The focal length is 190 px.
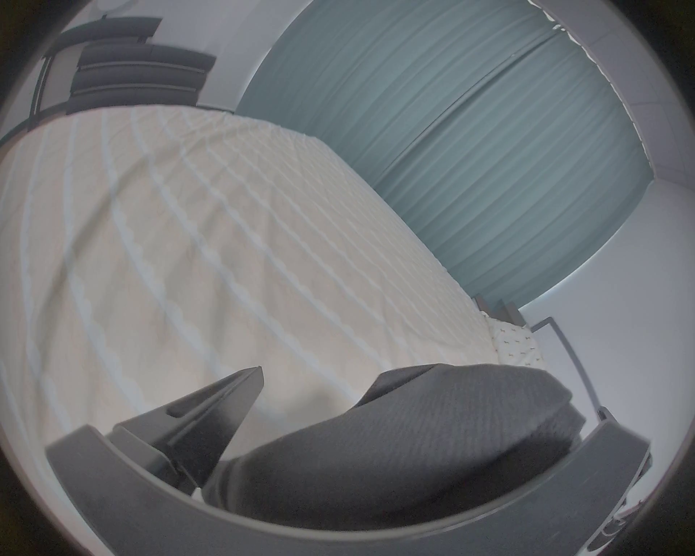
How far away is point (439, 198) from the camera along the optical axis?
124.2 centimetres

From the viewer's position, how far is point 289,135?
0.71 m

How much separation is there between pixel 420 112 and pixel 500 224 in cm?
100.3

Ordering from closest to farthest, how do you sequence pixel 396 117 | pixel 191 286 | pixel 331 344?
1. pixel 191 286
2. pixel 331 344
3. pixel 396 117

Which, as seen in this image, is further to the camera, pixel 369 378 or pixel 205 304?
pixel 369 378

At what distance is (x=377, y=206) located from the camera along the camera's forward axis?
869mm

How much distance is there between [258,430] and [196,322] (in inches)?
4.72

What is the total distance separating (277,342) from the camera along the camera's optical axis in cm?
20.1

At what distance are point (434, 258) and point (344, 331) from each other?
97.7 cm

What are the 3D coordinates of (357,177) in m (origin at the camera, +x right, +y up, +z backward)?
(0.061, 0.571, -0.995)

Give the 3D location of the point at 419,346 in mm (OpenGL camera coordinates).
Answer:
(163, -154, -390)

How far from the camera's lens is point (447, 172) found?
3.728ft

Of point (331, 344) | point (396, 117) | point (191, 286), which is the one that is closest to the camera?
point (191, 286)

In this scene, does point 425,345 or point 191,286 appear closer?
point 191,286

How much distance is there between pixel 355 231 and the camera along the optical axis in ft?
1.71

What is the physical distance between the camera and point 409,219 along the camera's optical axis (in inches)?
54.77

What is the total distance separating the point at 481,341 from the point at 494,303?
965mm

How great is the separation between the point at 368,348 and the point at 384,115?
1555 millimetres

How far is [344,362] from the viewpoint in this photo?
0.24 m

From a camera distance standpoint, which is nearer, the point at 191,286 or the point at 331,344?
the point at 191,286

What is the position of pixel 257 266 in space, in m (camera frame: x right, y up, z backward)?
(-0.122, 0.016, -0.243)

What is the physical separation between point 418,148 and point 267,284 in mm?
1428

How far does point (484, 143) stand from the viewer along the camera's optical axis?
0.94 meters
